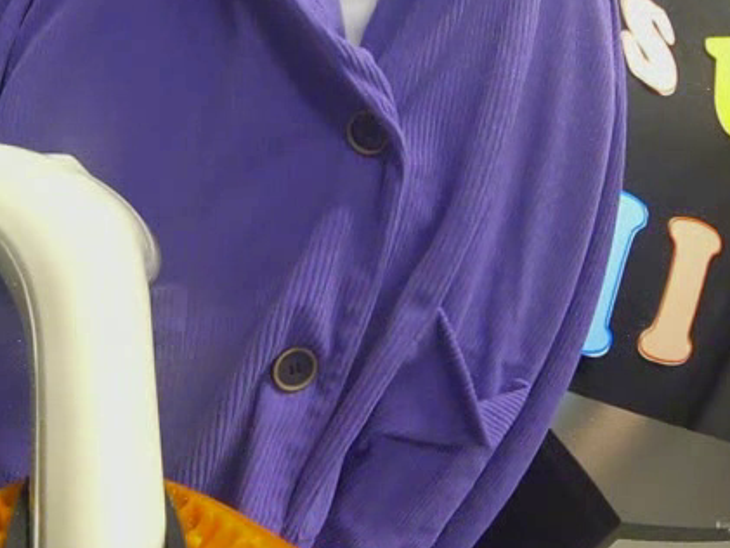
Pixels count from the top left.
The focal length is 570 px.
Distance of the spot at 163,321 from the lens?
Approximately 23.8 cm

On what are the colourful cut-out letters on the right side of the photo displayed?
On a black surface

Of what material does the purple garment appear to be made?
The purple garment appears to be made of a ribbed fabric resembling corduroy.

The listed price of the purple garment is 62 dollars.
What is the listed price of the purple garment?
The listed price of the purple garment is 62 dollars.

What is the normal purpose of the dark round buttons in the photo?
They are normally used to fasten a garment closed.

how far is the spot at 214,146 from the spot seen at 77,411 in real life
Approximately 16.1 cm

